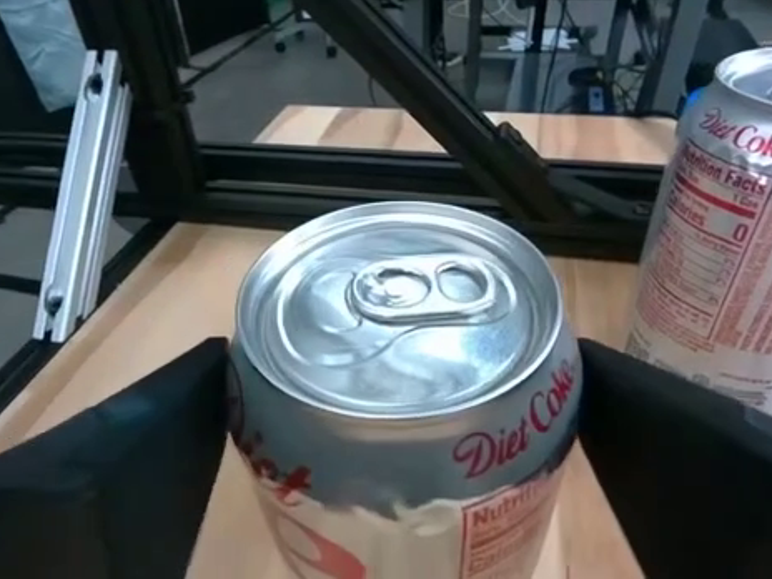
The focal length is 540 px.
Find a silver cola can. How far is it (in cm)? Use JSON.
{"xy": [406, 370], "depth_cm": 7.5}
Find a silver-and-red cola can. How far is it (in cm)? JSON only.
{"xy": [769, 257], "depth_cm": 14.8}
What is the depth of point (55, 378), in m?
0.25
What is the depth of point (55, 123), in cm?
234.6
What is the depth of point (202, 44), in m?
3.18
